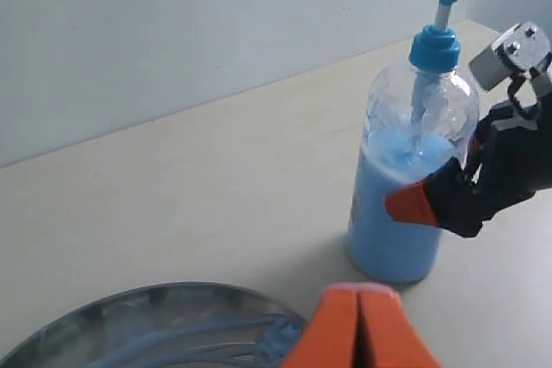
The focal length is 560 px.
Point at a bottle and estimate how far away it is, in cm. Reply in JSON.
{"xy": [423, 110], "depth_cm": 38.8}
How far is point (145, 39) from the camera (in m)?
0.61
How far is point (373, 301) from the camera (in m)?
0.11
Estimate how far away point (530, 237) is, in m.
0.57
